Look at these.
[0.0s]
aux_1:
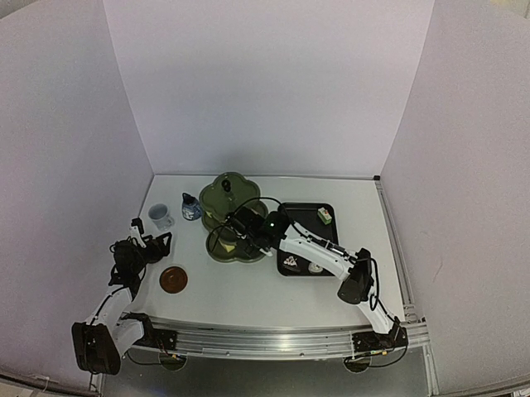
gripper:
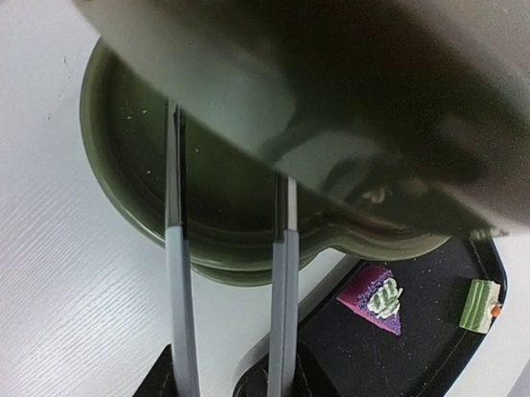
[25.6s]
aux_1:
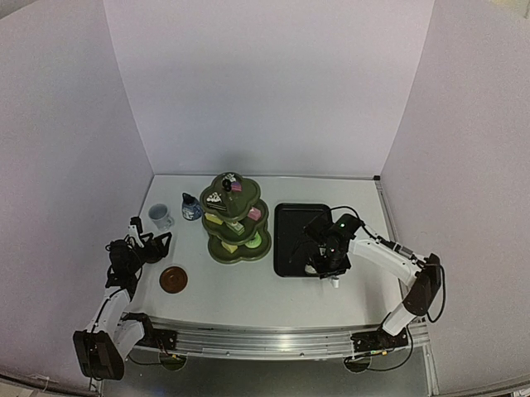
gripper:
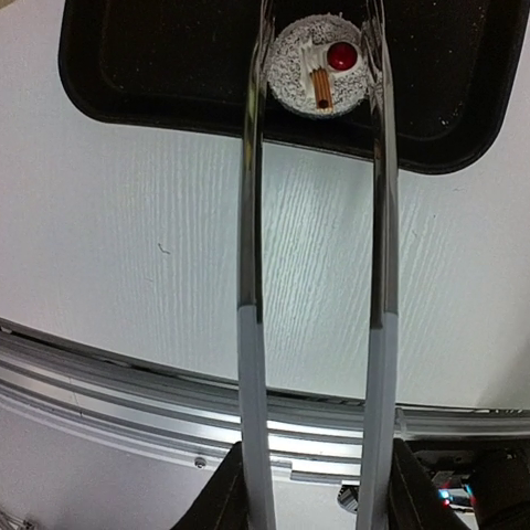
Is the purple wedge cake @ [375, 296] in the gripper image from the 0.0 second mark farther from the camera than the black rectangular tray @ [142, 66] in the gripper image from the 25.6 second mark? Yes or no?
Yes
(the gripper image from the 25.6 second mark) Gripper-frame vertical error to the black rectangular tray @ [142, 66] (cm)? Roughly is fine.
11 centimeters up
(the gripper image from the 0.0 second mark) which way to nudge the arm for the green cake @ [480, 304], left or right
Right
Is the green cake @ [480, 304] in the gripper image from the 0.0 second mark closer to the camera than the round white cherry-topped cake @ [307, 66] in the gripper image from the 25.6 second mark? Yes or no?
No
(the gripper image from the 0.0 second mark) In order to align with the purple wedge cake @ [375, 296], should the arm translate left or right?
Right
